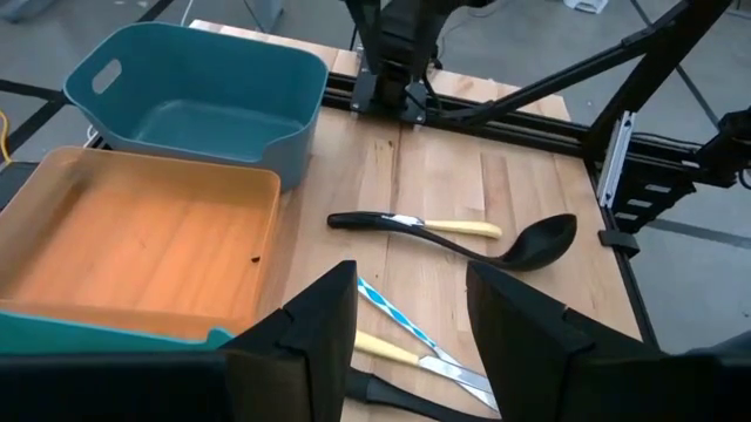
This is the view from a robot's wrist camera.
<question>If you ran np.flipud on the photo, which side would the black ladle at pixel (543, 242) appear on, left or right?</question>
<answer>right</answer>
<question>Suppose something hits the black ladle at pixel (543, 242) on the side opposite the handle at pixel (369, 344). Does the black ladle at pixel (543, 242) move right or left in the image?</question>
<answer>left</answer>
